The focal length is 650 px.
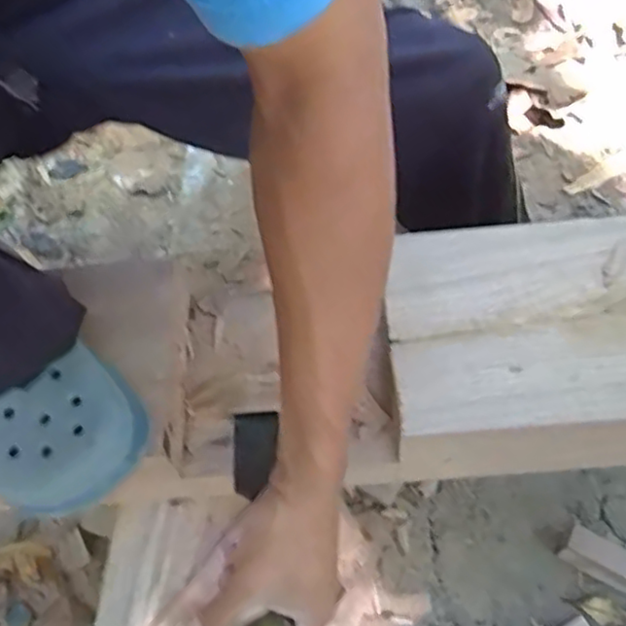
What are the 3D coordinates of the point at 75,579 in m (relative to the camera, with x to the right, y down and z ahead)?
(-0.301, 0.338, 0.818)

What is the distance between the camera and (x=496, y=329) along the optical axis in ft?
1.62

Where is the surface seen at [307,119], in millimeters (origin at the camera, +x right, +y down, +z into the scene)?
(-2, -88, 296)

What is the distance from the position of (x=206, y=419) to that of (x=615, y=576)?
56.4cm

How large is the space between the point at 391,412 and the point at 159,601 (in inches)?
9.92

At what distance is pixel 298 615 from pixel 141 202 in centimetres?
84.2

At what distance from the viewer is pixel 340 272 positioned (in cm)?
33.1

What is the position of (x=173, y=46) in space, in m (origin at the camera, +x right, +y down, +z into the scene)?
(-0.096, -0.184, 0.450)

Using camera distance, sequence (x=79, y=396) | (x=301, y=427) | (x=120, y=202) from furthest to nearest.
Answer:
(x=120, y=202) > (x=79, y=396) > (x=301, y=427)

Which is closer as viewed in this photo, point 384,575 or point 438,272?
point 438,272

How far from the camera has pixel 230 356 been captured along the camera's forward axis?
572 millimetres

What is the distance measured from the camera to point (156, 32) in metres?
0.45

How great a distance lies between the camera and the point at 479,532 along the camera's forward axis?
0.83 metres

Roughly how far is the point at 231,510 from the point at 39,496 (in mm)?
193

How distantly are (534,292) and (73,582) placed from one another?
672 mm

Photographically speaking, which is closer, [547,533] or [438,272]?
[438,272]

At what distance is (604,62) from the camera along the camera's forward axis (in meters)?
1.16

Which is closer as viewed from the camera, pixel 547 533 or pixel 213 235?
pixel 213 235

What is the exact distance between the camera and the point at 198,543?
564mm

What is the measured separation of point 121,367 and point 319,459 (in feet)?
0.64

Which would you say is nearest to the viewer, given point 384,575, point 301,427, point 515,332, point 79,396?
point 301,427

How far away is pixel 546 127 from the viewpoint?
1.09 meters

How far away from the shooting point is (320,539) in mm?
373
